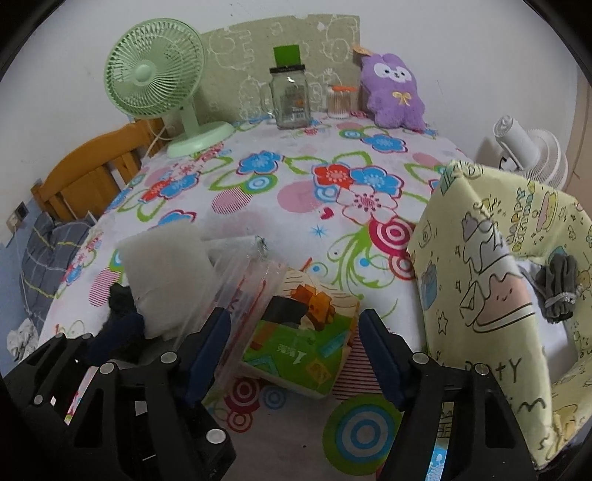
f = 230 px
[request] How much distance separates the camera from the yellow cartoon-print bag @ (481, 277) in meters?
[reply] About 0.073 m from the camera.
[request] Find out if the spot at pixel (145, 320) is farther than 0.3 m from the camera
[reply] no
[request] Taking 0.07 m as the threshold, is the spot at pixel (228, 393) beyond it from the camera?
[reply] yes
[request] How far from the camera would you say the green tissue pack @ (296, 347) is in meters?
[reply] Estimated at 0.122 m.
